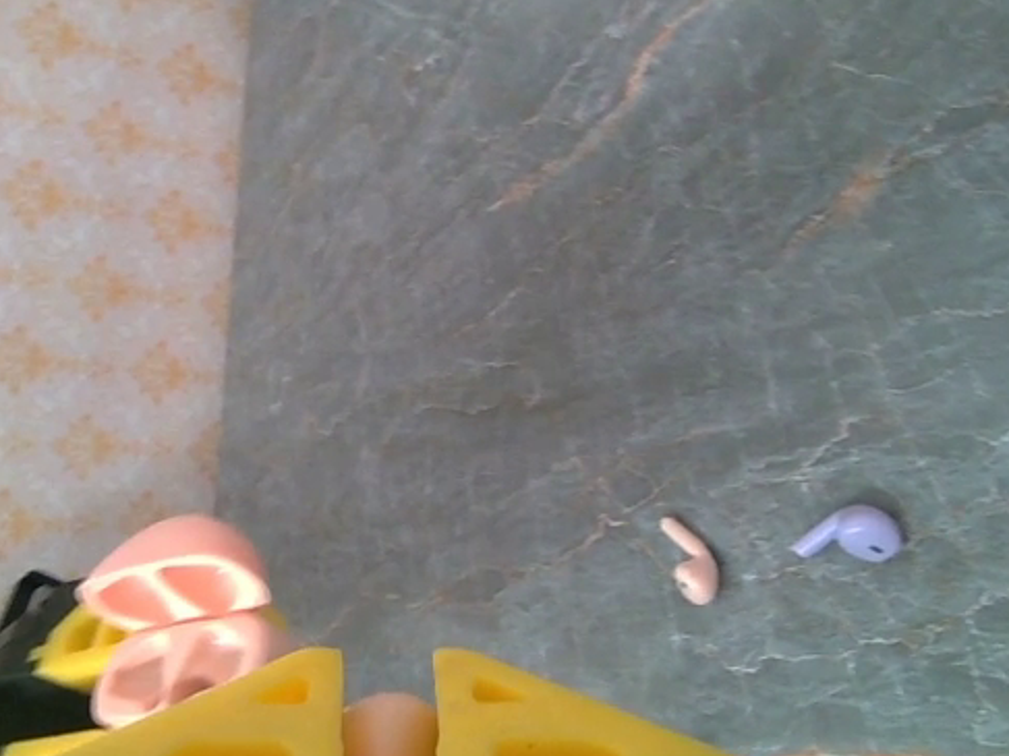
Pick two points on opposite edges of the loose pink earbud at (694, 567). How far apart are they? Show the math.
Physical span ≈ 2.8 cm
Endpoints: (684, 525), (703, 604)
Apparent span = sqrt((703 - 684)^2 + (604 - 525)^2) = 81 px
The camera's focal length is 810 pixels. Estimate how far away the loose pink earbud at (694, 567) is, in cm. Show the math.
Distance from the camera = focal length * physical span / apparent span = 810 * 2.8 / 81 = 28.0 cm
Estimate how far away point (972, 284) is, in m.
0.222
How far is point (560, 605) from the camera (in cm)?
34.5
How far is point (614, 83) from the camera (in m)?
0.343
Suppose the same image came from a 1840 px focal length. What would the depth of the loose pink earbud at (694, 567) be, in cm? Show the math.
Distance from the camera = focal length * physical span / apparent span = 1840 * 2.8 / 81 = 63.6 cm
